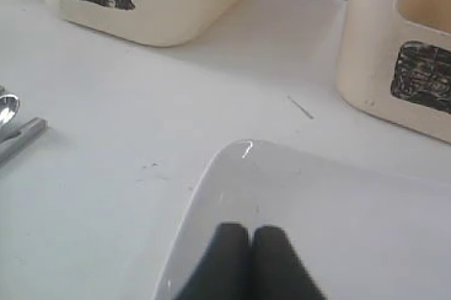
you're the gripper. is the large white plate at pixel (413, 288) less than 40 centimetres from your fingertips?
yes
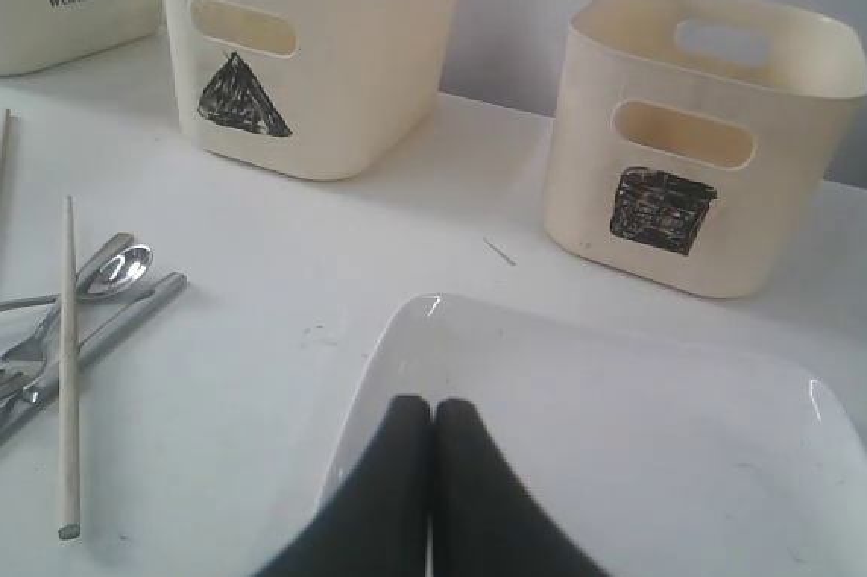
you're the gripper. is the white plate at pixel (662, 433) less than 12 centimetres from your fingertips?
no
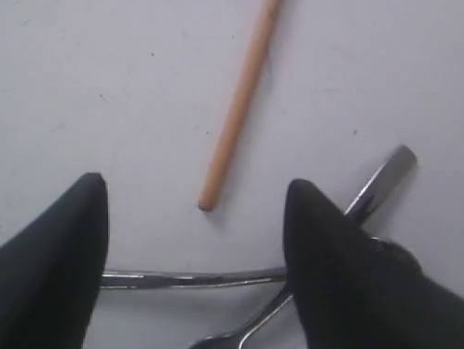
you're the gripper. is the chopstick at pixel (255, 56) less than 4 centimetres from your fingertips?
no
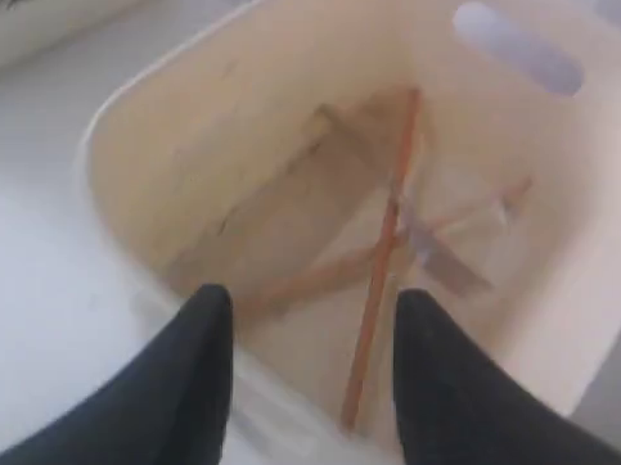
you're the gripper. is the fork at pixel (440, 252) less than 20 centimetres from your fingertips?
no
